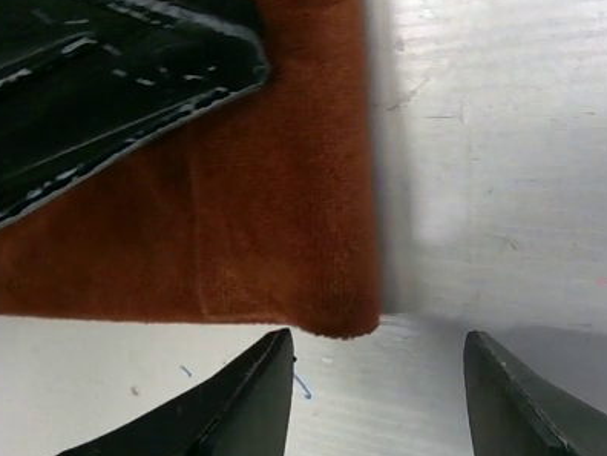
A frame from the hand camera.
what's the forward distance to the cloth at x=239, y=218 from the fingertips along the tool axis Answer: 3.7 cm.
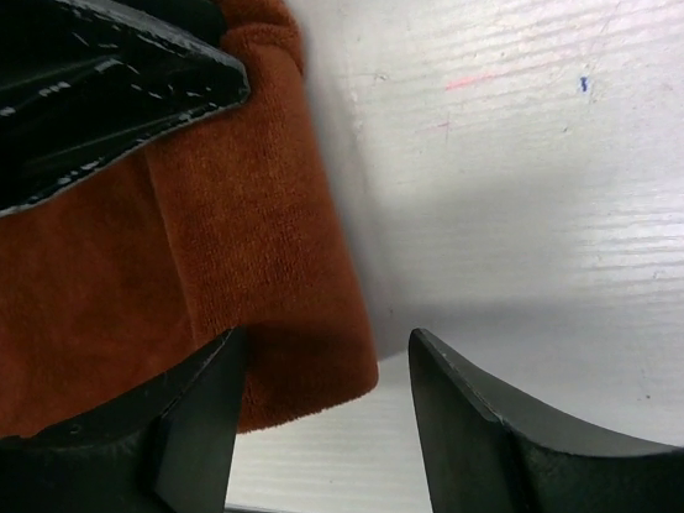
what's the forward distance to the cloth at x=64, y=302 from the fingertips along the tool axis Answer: 5.2 cm.
